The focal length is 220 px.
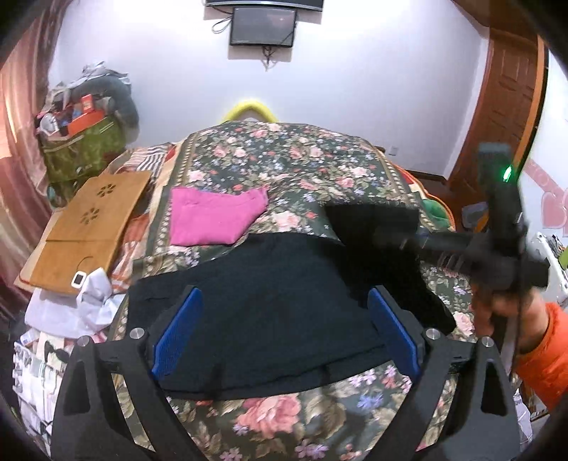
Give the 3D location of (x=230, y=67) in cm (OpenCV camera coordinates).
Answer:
(-36.1, -106.4, 112.4)

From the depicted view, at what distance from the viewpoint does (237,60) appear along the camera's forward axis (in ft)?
3.588

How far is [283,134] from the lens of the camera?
30.36 inches

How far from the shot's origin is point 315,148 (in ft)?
2.406

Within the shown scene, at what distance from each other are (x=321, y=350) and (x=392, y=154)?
2015 mm

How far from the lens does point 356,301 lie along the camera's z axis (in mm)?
263

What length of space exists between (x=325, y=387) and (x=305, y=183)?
448mm

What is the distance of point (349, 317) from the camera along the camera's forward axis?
0.242 meters

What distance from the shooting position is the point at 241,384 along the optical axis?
0.595 feet

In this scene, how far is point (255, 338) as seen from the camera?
22.6 centimetres

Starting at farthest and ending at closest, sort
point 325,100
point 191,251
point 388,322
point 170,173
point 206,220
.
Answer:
point 325,100, point 170,173, point 206,220, point 191,251, point 388,322

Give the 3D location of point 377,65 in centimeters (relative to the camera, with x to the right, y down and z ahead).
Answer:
(68.9, -122.0, 118.2)

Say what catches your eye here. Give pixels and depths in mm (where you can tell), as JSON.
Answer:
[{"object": "pants", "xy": [270, 312], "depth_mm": 252}, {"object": "folded pink garment", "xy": [213, 216], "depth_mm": 493}, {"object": "floral bedspread", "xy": [284, 167], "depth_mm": 699}, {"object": "wooden board", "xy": [89, 227]}]

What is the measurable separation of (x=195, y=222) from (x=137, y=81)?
56.41 inches

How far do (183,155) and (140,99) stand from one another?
1079 millimetres

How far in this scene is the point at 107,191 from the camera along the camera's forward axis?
561mm

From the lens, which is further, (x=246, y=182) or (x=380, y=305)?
(x=246, y=182)

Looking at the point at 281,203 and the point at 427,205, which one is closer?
the point at 281,203
